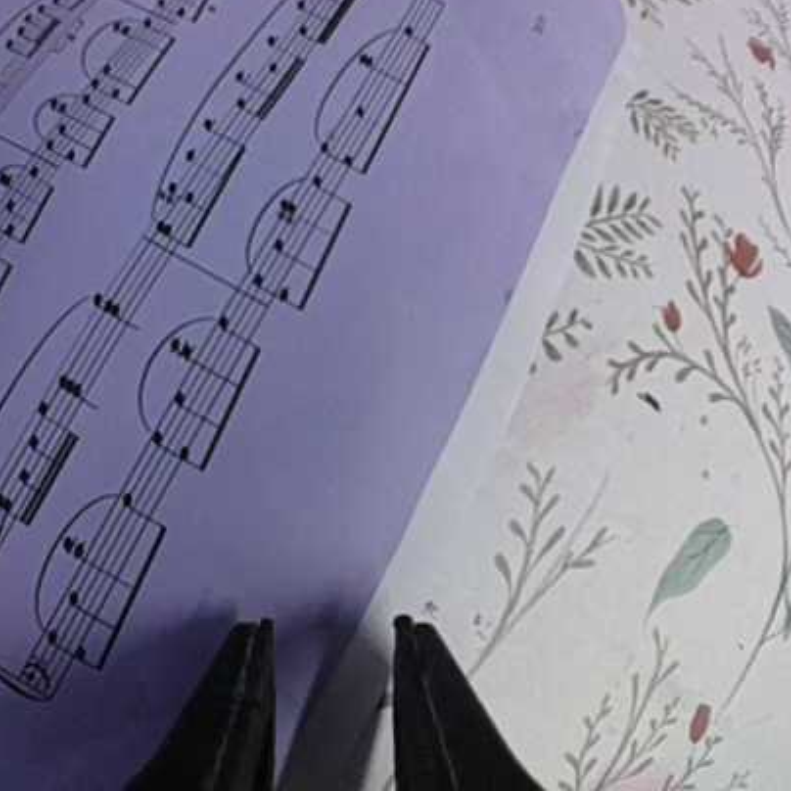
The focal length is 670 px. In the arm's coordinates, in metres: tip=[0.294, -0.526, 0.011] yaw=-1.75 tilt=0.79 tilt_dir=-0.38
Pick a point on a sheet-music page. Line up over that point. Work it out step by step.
Sheet-music page: at (136, 173)
Going straight down, the gripper lands at: (328, 645)
Offset right in the picture: about -0.035 m
Offset up in the picture: about 0.080 m
Picture right, in the arm's axes = (cos(yaw), sin(yaw)) = (cos(-1.75), sin(-1.75)) = (-0.178, -0.984)
Picture up, in the arm's axes = (-sin(yaw), cos(yaw)) = (0.984, -0.178)
Move = offset right * picture right + offset up * picture up = -0.035 * (-0.178, -0.984) + 0.080 * (0.984, -0.178) = (0.085, 0.020) m
Goal = tip + move = (0.294, -0.526) + (0.085, 0.020) = (0.379, -0.506) m
Distance to move = sqrt(0.085^2 + 0.020^2) = 0.087 m
Lined up to begin with (within 0.02 m)? 0.087 >= 0.02, so no
